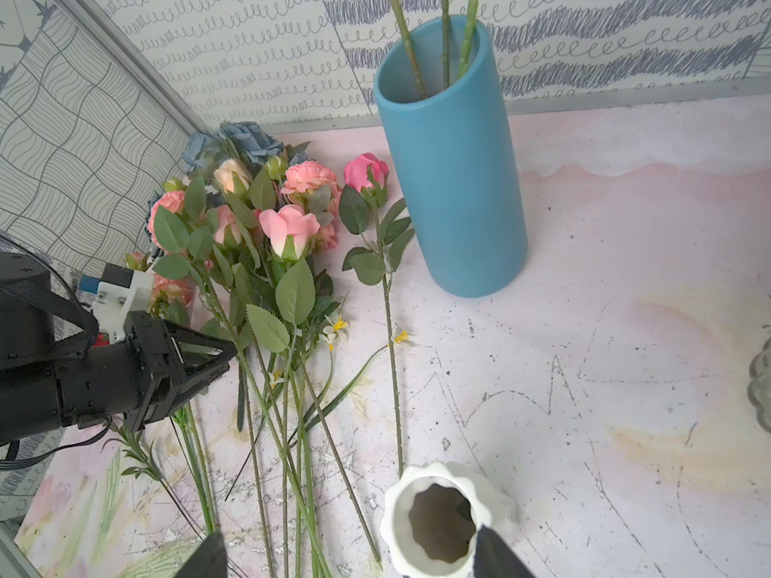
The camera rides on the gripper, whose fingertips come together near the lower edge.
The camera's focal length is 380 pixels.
- Say how far the tool tip is from the blue vase located at (447, 133). Give it in mm.
= 222
- Tell me how much farther the gripper must advance to line up with the pink flower located at (284, 223). Give it in mm.
= 351
- how much to nudge the hand left or right for the small white vase located at (447, 475)
Give it in mm.
= 47 right
- If the hand keeps moving straight where it points, how far until the fingertips are level with the small white vase located at (447, 475)? Give it in mm.
= 73
- What move in the plane at right angles to the fingers makes the tool tip face the pink flower located at (284, 223) head-on? Give it in mm.
= 69 left; 4 up
